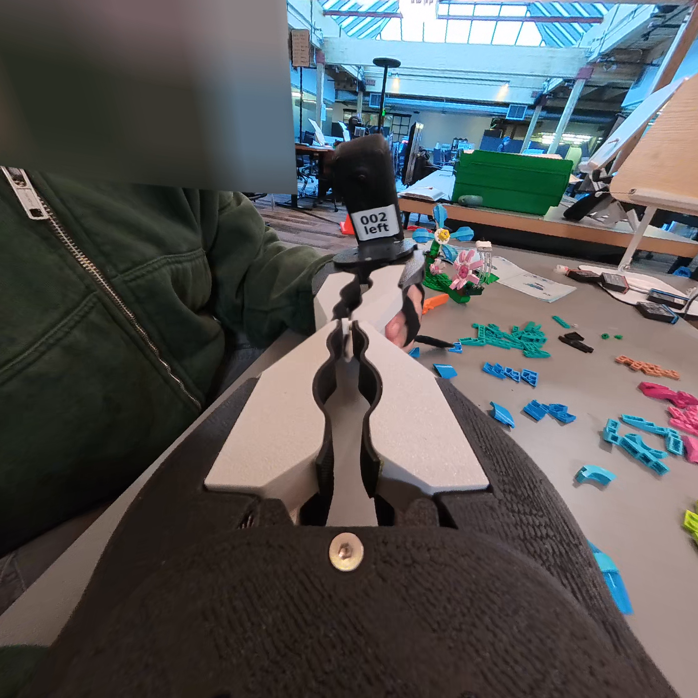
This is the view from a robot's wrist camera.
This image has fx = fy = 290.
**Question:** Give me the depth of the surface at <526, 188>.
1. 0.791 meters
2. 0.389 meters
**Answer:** 1

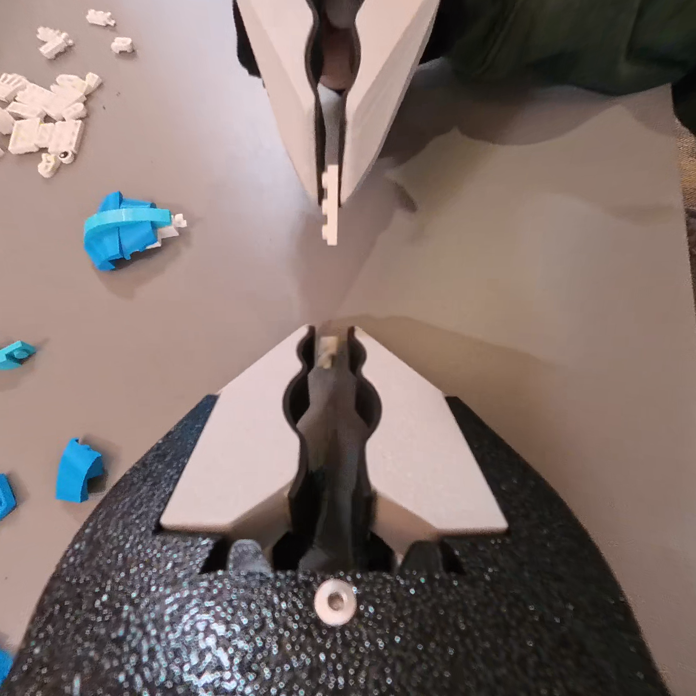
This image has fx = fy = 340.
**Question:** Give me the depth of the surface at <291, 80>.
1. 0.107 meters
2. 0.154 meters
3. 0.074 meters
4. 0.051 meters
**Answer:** 1

